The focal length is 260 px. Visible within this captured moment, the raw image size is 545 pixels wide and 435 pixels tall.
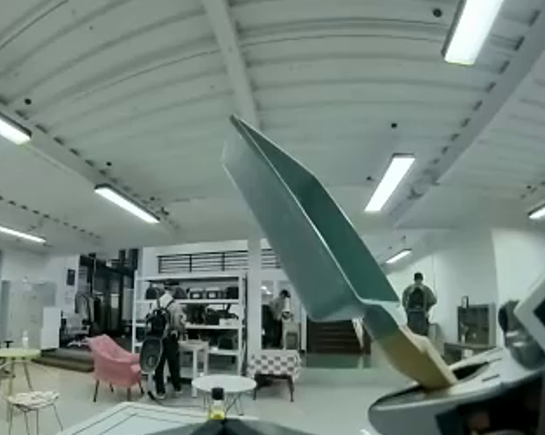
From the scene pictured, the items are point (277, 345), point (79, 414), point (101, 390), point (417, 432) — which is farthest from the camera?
point (277, 345)

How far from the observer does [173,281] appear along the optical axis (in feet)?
12.867

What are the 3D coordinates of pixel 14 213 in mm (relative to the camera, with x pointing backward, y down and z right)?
(-3133, -364, -4126)

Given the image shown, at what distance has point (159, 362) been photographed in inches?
105.65

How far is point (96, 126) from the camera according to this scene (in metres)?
2.167

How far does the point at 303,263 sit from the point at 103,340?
12.617 feet

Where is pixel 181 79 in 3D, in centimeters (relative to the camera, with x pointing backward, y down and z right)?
(-193.7, -109.6, -63.9)

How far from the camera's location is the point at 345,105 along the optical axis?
2338 mm

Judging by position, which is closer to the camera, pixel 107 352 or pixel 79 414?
pixel 79 414

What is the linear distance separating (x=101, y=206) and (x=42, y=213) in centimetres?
119.3

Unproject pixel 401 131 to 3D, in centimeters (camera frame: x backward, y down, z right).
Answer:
(-263.8, -88.1, 127.1)

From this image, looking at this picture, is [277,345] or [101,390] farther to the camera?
[277,345]

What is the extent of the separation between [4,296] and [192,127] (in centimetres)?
481.1

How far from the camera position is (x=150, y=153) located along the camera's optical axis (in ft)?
8.949

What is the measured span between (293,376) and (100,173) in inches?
143.03

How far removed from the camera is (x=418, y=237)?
5.502m

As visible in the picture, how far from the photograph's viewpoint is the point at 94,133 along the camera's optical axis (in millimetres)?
2246

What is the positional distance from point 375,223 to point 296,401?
10.338ft

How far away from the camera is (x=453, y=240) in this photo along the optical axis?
15.195ft

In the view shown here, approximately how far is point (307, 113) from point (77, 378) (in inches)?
189.75

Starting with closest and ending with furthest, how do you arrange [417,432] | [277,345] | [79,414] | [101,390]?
[417,432]
[79,414]
[101,390]
[277,345]

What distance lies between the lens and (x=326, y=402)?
2.921 metres

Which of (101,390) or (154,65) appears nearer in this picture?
(154,65)
